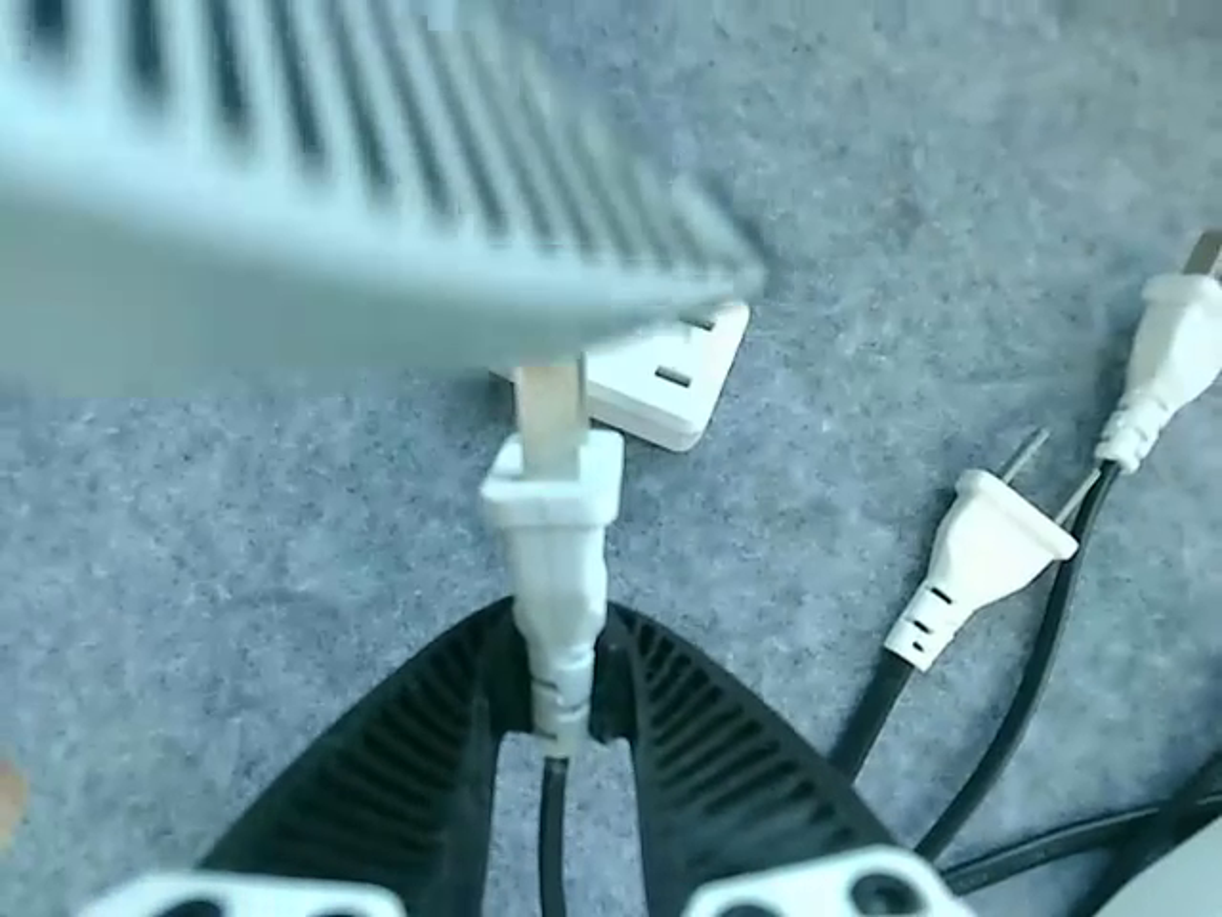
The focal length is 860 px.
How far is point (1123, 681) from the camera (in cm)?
16.9
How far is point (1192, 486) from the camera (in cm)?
17.7
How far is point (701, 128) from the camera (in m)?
0.186
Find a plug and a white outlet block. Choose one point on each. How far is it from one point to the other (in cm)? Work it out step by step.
Plug: at (995, 543), depth ≈ 16.3 cm
White outlet block: at (655, 383), depth ≈ 15.5 cm
Gap in the image plane ≈ 7.1 cm
Depth gap = 16.3 - 15.5 = 0.8 cm
Straight-line distance = √(gap in the image plane² + depth gap²) = √(7.1² + 0.8²) = 7.1 cm
